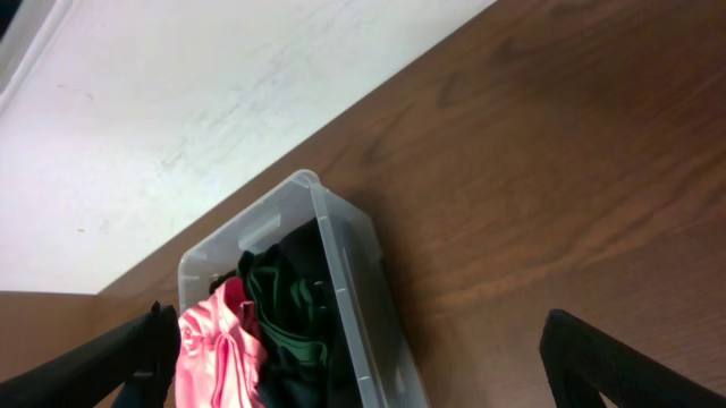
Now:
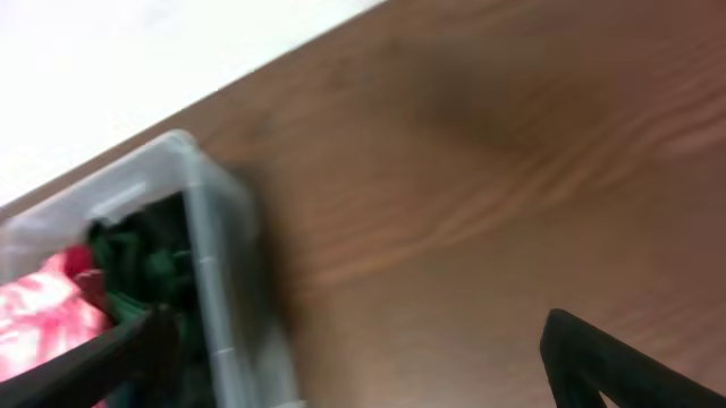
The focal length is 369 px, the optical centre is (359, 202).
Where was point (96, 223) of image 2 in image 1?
[247, 255]
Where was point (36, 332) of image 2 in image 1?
[213, 356]
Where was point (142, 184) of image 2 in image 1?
[278, 219]
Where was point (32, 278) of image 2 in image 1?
[203, 305]
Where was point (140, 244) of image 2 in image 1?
[281, 275]
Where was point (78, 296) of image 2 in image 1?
[238, 325]
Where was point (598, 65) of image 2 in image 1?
out of view
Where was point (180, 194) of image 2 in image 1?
[310, 226]
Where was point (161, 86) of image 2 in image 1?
[285, 126]
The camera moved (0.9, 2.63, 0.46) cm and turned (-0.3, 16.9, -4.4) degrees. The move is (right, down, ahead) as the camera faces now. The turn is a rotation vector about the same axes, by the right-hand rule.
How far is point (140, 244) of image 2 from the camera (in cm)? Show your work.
Match in image 1: (281, 275)
Lens distortion: small
With the camera's turn undone = (281, 275) rotated by (0.3, -16.9, 4.4) degrees = (150, 270)
Disparity in y = 270 - 244 = 26 px
Pixels from centre = 270 - 202 = 68 px
Depth = (focal length * move down - pixels from centre * move ahead) / disparity = (369 * 2.63 - 68 * 0.46) / 26 = (970.47 - 31.28) / 26 = 939.19 / 26 = 36.1 cm
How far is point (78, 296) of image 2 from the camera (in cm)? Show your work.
Match in image 1: (238, 325)
Lens distortion: small
With the camera's turn undone = (238, 325) rotated by (0.3, -16.9, 4.4) degrees = (89, 327)
Disparity in y = 327 - 296 = 31 px
Pixels from centre = 327 - 202 = 125 px
Depth = (focal length * move down - pixels from centre * move ahead) / disparity = (369 * 2.63 - 125 * 0.46) / 31 = (970.47 - 57.5) / 31 = 912.97 / 31 = 29.5 cm
